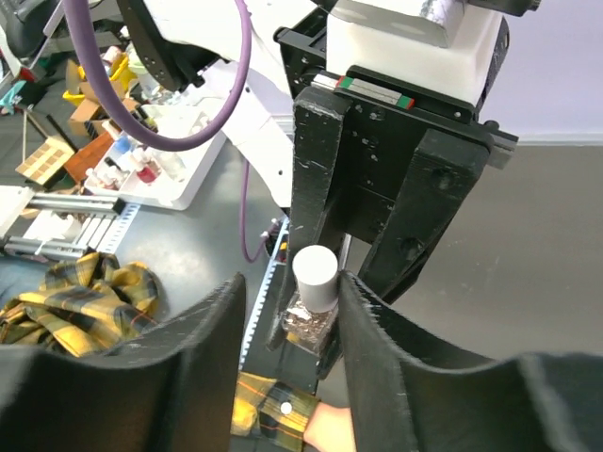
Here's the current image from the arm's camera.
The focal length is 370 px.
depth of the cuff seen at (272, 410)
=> 17.1in
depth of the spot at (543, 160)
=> 23.7in
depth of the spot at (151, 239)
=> 28.8in
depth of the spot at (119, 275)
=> 25.6in
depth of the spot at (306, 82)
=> 9.9in
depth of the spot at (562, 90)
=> 23.7in
